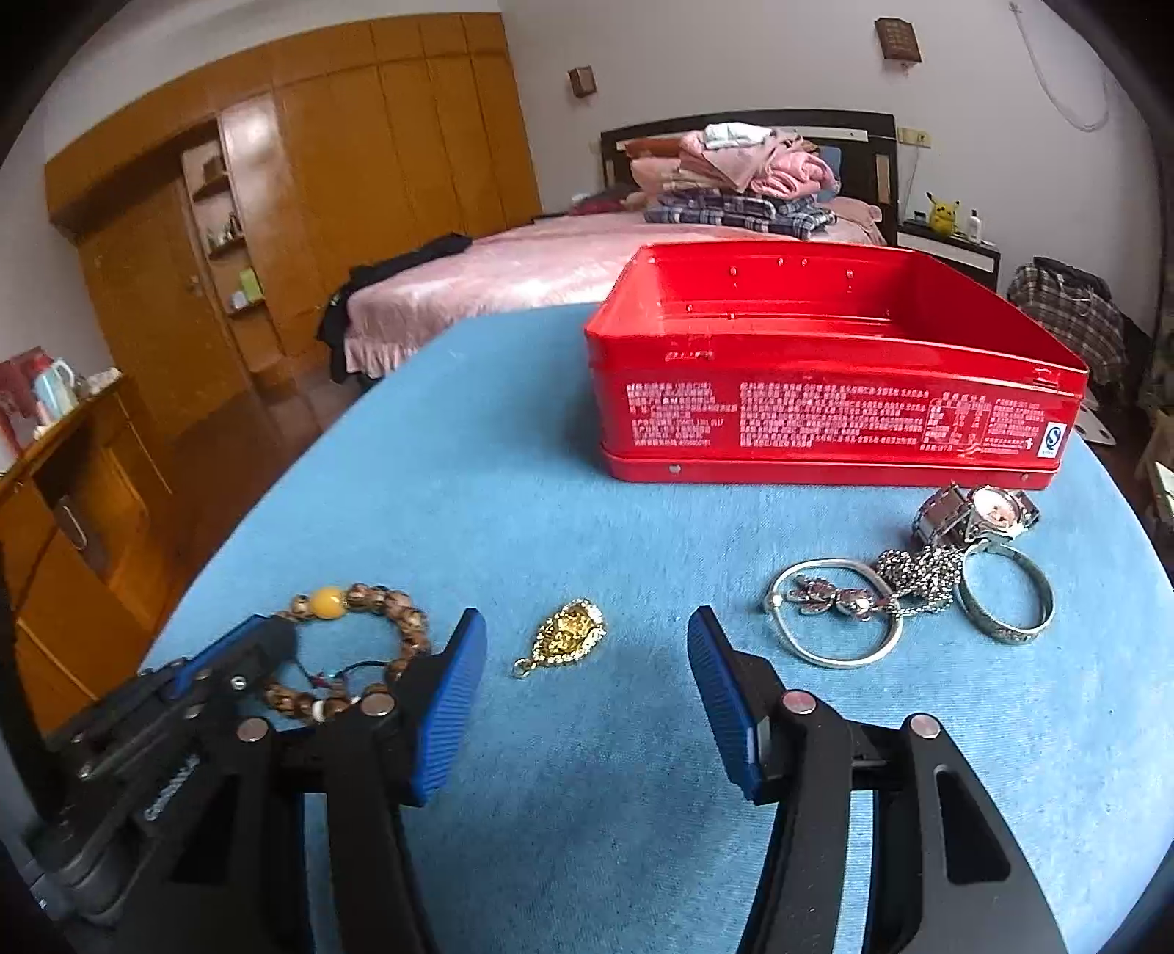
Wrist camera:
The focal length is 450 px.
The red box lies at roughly 15.1 centimetres from the camera.
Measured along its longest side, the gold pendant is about 3.5 centimetres.
